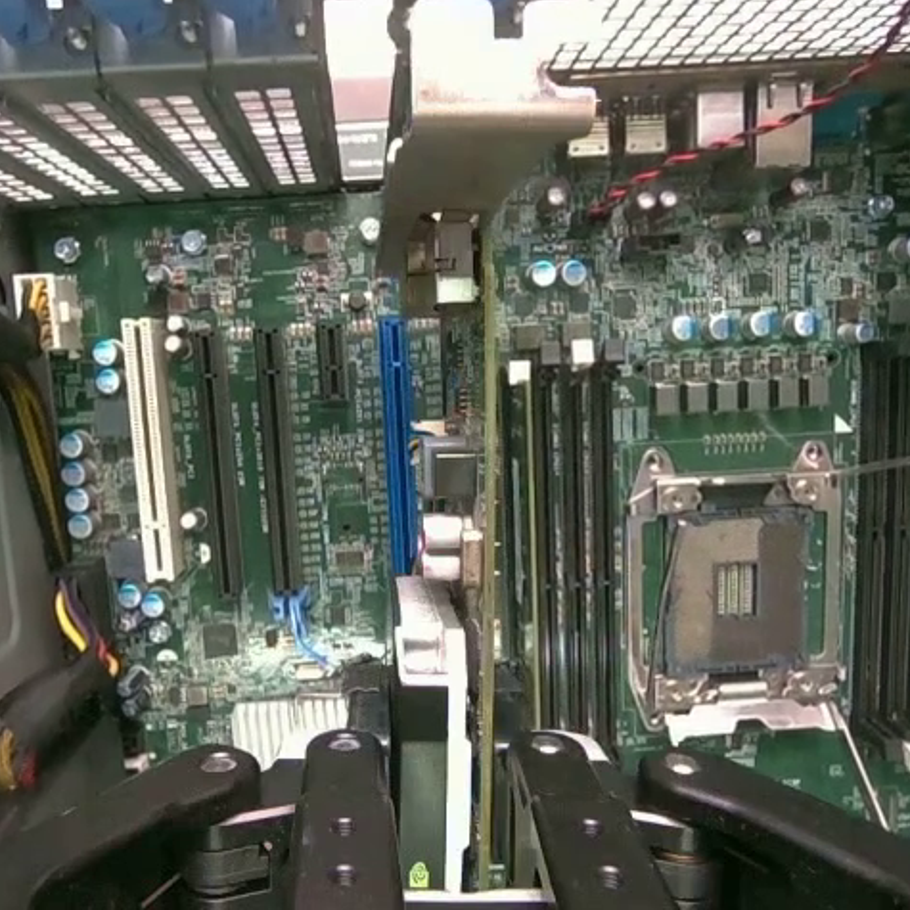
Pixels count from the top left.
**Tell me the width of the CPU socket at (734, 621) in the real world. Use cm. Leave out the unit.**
8

